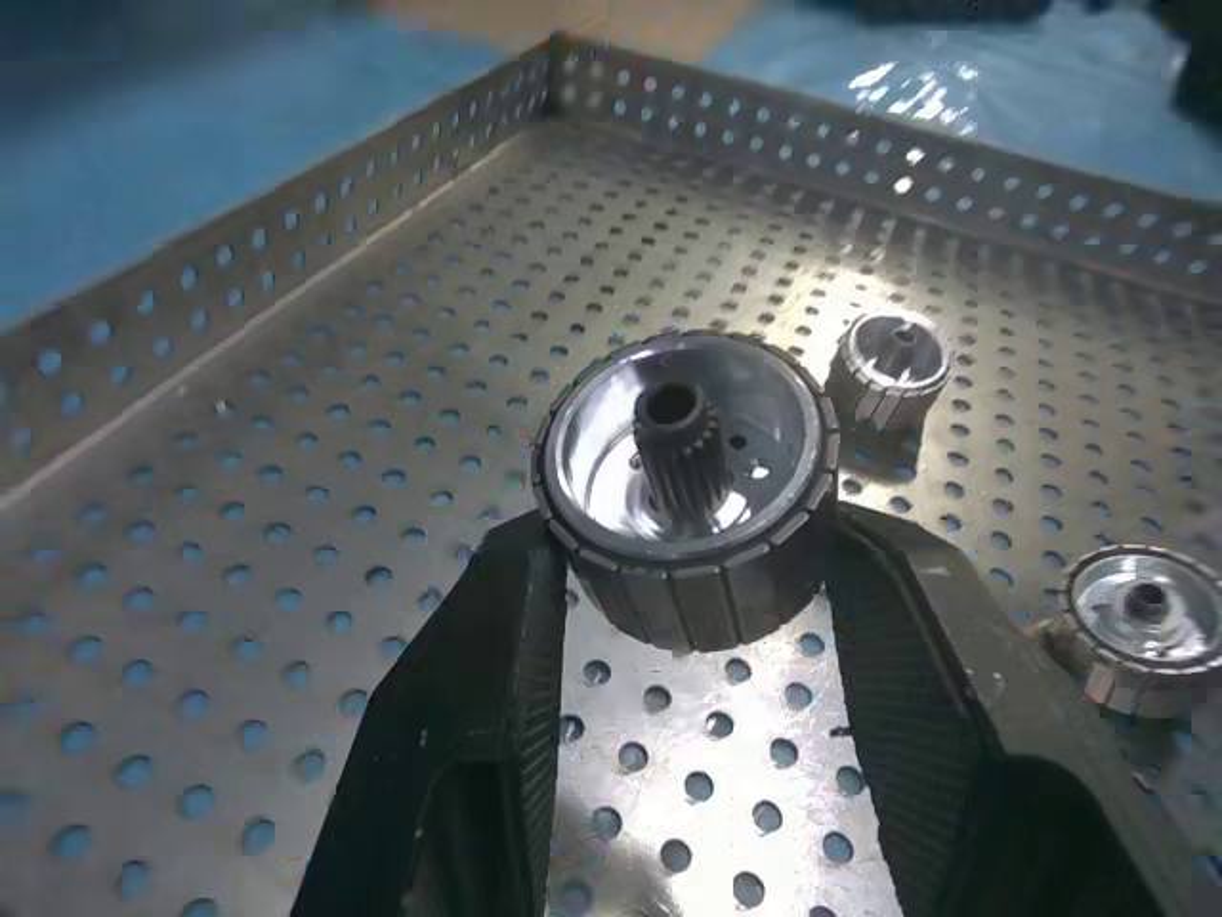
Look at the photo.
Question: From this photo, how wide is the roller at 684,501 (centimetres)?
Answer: 3.7 cm

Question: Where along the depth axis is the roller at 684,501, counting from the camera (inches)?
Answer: 3.7 in

